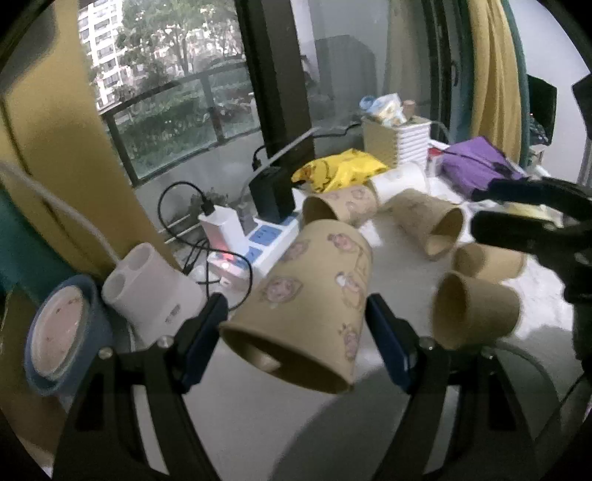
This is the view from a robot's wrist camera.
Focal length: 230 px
Please tell me the depth of pixel (137, 322) as seen from the camera. Use centimetres. Format: JSON

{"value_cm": 20.5}

Find a power strip and give the pixel. Format: JSON

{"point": [270, 236]}

Pixel (229, 397) and pixel (244, 273): distance (centimetres)? Format: JSON

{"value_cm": 13.5}

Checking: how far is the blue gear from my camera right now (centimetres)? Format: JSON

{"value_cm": null}

Point to the white two-hole holder, then give the depth in centimetres. Format: JSON

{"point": [148, 288], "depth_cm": 21.2}

